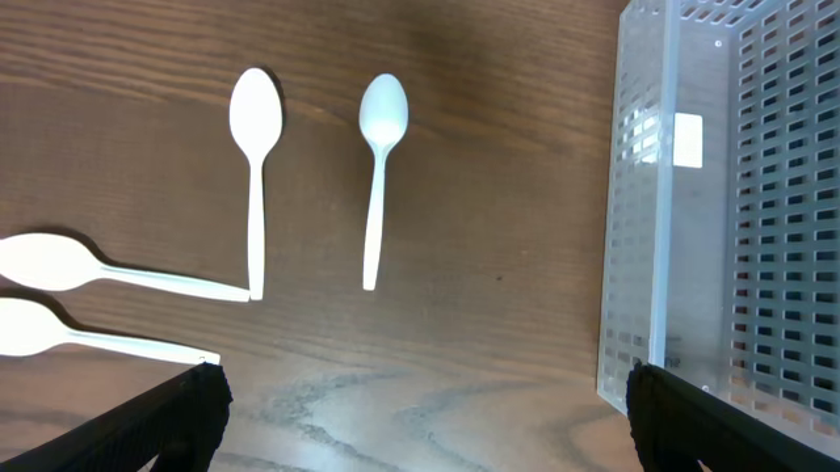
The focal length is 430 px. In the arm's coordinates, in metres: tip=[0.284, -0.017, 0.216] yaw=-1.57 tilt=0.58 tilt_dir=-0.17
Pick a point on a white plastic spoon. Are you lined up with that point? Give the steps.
White plastic spoon: at (33, 329)
Spot straight below the gripper: (389, 315)
Error right in the picture ~ -0.244 m
Error up in the picture ~ -0.011 m
Picture right, in the arm's axes = (cos(yaw), sin(yaw)) = (cos(-1.57), sin(-1.57)) = (0.001, -1.000)
Picture up, in the arm's axes = (-sin(yaw), cos(yaw)) = (1.000, 0.001)
Move = error right * picture right + error up * picture up = -0.244 * (0.001, -1.000) + (-0.011) * (1.000, 0.001) = (-0.011, 0.244) m
New position = tip + move = (0.284, -0.017) + (-0.011, 0.244) = (0.273, 0.227) m
Length of the move = sqrt((-0.011)**2 + 0.244**2) = 0.244 m
Lined up (within 0.02 m)? 0.244 >= 0.02, so no
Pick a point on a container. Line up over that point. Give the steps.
Container: at (722, 312)
Spot straight below the gripper: (389, 315)
Error right in the picture ~ 0.270 m
Error up in the picture ~ 0.001 m
Picture right, in the arm's axes = (cos(yaw), sin(yaw)) = (cos(-1.57), sin(-1.57)) = (0.001, -1.000)
Picture up, in the arm's axes = (-sin(yaw), cos(yaw)) = (1.000, 0.001)
Move = error right * picture right + error up * picture up = 0.270 * (0.001, -1.000) + 0.001 * (1.000, 0.001) = (0.001, -0.270) m
New position = tip + move = (0.284, -0.017) + (0.001, -0.270) = (0.285, -0.287) m
Length of the move = sqrt(0.001**2 + (-0.270)**2) = 0.270 m
Lined up before moving (within 0.02 m)? 0.270 >= 0.02, so no
